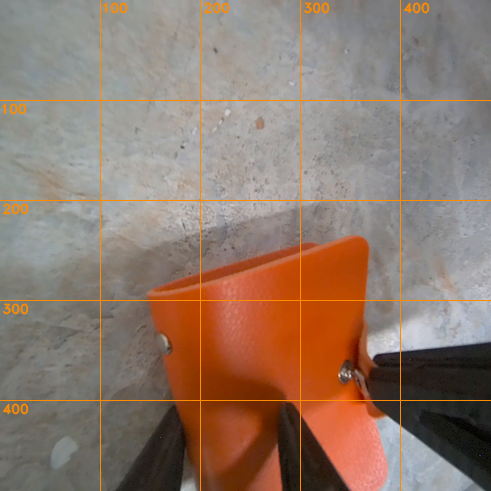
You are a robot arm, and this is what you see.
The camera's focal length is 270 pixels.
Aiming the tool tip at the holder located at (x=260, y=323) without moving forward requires 0.01 metres to the right and 0.04 metres up.
